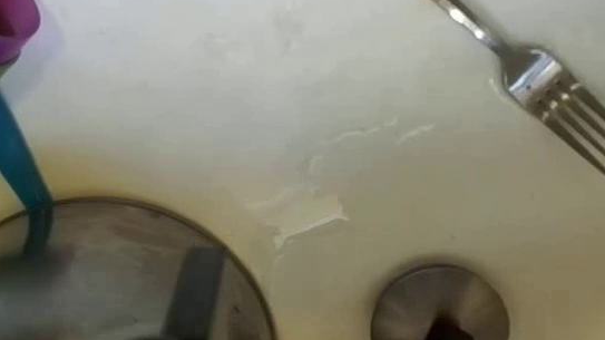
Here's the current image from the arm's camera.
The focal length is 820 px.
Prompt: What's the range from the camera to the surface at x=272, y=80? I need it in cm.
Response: The surface at x=272, y=80 sits about 41.2 centimetres away.

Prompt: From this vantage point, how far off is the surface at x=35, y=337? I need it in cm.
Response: About 34.5 centimetres.

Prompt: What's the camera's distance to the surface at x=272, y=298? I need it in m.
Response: Somewhere near 0.450 metres.

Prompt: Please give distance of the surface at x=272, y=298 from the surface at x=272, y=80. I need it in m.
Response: ~0.122 metres

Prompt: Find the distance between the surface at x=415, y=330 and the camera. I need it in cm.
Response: I'd estimate 44.8 centimetres.

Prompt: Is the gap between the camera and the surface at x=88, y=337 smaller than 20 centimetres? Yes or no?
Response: No

